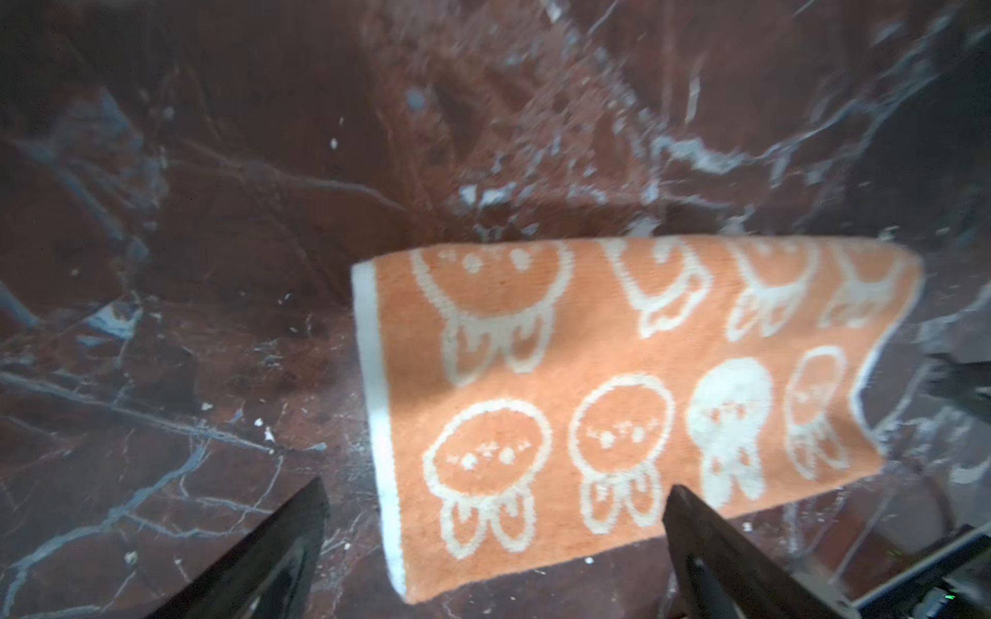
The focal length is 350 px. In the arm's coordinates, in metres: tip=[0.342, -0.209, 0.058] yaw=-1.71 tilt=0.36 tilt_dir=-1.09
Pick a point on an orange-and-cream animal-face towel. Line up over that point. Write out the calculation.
Orange-and-cream animal-face towel: pixel (579, 375)
Where the gripper would land: (463, 436)
Gap right in the picture ≈ 0.044 m
Gap up in the picture ≈ 0.016 m
Picture right, in the arm's axes = (cos(yaw), sin(yaw)) = (cos(-1.71), sin(-1.71)) = (-0.139, -0.990)
Picture up, in the arm's axes = (-sin(yaw), cos(yaw)) = (0.990, -0.139)
Move = gap right × picture right + gap up × picture up = 0.044 × (-0.139, -0.990) + 0.016 × (0.990, -0.139) = (0.010, -0.046) m
Goal = tip + move = (0.342, -0.209) + (0.010, -0.046) = (0.352, -0.255) m
Length of the move = √(0.010² + (-0.046)²) = 0.047 m
Lined up already (within 0.02 m)? 0.047 ≥ 0.02, so no
